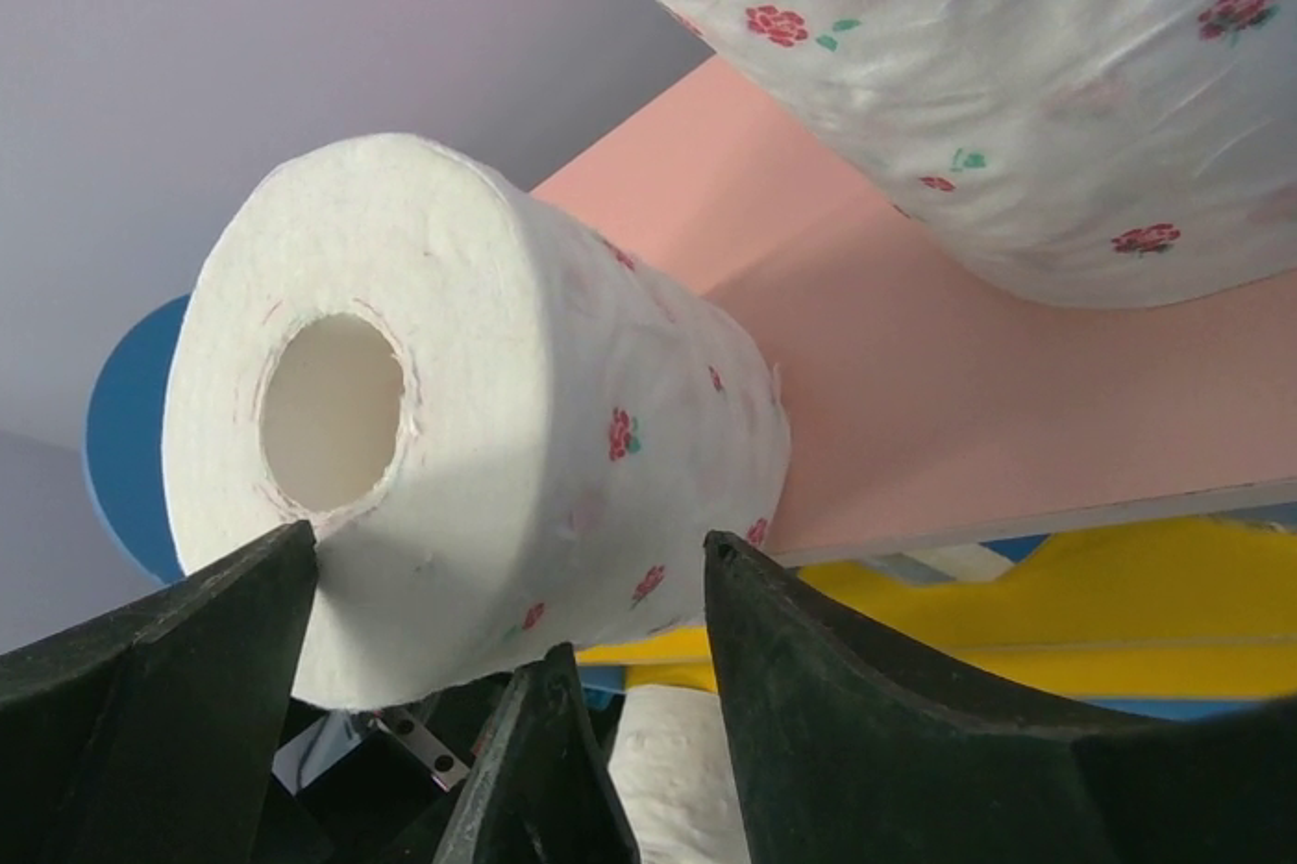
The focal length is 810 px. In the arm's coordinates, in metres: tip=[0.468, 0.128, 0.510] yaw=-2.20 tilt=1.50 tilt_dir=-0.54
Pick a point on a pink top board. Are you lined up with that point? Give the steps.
Pink top board: at (1003, 417)
Spot straight below the gripper: (505, 541)
Offset right in the picture: about 0.059 m
Offset up in the picture: about 0.034 m
Picture right, in the arm's axes = (cos(yaw), sin(yaw)) = (cos(-2.20), sin(-2.20)) = (-0.589, -0.808)
Picture up, in the arm's axes = (-sin(yaw), cos(yaw)) = (0.808, -0.589)
Move = offset right * picture right + offset up * picture up = 0.059 * (-0.589, -0.808) + 0.034 * (0.808, -0.589) = (-0.007, -0.068) m
Target = tip + move = (0.468, 0.128) + (-0.007, -0.068) = (0.461, 0.060) m
Length of the move = sqrt((-0.007)^2 + (-0.068)^2) = 0.068 m
Lined up (within 0.02 m)? 0.068 >= 0.02, so no
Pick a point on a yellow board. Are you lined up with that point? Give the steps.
Yellow board: at (1151, 609)
Spot straight below the gripper: (505, 541)
Offset right in the picture: about 0.038 m
Offset up in the picture: about 0.028 m (measured in the arm's xy plane; from this camera angle, the point appears below the landing spot)
Picture right, in the arm's axes = (cos(yaw), sin(yaw)) = (cos(-2.20), sin(-2.20)) = (-0.589, -0.808)
Picture up, in the arm's axes = (-sin(yaw), cos(yaw)) = (0.808, -0.589)
Move = offset right * picture right + offset up * picture up = 0.038 * (-0.589, -0.808) + 0.028 * (0.808, -0.589) = (0.000, -0.047) m
Target = tip + move = (0.468, 0.128) + (0.000, -0.047) = (0.468, 0.081) m
Length of the move = sqrt(0.000^2 + (-0.047)^2) = 0.047 m
Lined up (within 0.02 m)? 0.047 >= 0.02, so no
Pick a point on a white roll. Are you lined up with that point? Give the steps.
White roll: at (459, 389)
Spot straight below the gripper: (505, 541)
Offset right in the picture: about 0.016 m (measured in the arm's xy plane; from this camera angle, the point appears left of the landing spot)
Offset up in the picture: about 0.015 m
Picture right, in the arm's axes = (cos(yaw), sin(yaw)) = (cos(-2.20), sin(-2.20)) = (-0.589, -0.808)
Picture up, in the arm's axes = (-sin(yaw), cos(yaw)) = (0.808, -0.589)
Move = offset right * picture right + offset up * picture up = 0.016 * (-0.589, -0.808) + 0.015 * (0.808, -0.589) = (0.003, -0.022) m
Target = tip + move = (0.468, 0.128) + (0.003, -0.022) = (0.471, 0.106) m
Length of the move = sqrt(0.003^2 + (-0.022)^2) = 0.022 m
Lined up (within 0.02 m)? 0.022 >= 0.02, so no
